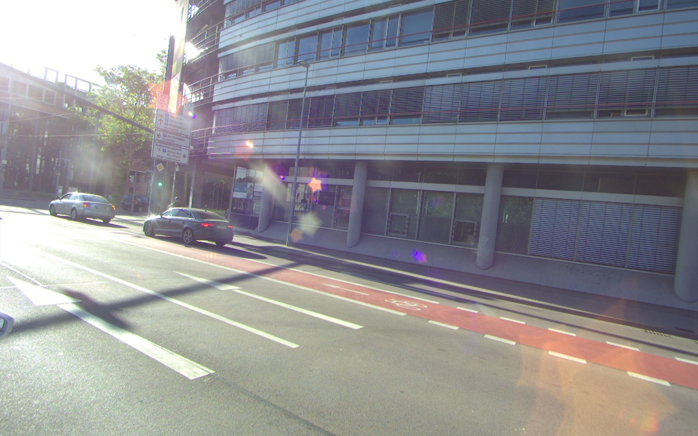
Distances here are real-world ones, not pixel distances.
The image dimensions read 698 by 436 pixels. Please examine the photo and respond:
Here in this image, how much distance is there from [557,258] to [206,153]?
2239cm

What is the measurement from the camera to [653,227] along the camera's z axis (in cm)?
1196

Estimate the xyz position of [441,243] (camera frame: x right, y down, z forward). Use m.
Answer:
(3.84, 0.67, 15.24)

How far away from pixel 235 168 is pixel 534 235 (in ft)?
70.3

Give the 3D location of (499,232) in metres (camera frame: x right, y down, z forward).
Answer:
(5.96, 0.18, 14.36)

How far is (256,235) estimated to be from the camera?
65.6 ft

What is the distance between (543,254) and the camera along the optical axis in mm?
13492

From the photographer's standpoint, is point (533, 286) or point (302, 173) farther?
point (302, 173)

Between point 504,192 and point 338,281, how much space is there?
801cm

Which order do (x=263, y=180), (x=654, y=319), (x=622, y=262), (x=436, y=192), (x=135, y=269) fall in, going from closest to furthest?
(x=135, y=269) < (x=654, y=319) < (x=622, y=262) < (x=436, y=192) < (x=263, y=180)

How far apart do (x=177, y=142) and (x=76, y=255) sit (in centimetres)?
1549

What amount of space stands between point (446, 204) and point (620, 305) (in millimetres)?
6990

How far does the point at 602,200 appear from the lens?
12607mm

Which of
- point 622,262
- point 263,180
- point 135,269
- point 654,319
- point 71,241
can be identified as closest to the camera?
point 135,269

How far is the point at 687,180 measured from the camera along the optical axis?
11.7 metres

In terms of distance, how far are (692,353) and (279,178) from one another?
17807mm

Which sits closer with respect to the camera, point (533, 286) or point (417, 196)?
point (533, 286)

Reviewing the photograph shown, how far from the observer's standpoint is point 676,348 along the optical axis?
7257 mm

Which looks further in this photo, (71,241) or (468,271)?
(468,271)

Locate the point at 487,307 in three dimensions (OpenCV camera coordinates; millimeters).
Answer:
(3537, 1972, 9255)

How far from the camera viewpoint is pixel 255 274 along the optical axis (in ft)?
31.0

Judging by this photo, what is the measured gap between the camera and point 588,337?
7.22m

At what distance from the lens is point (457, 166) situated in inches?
592
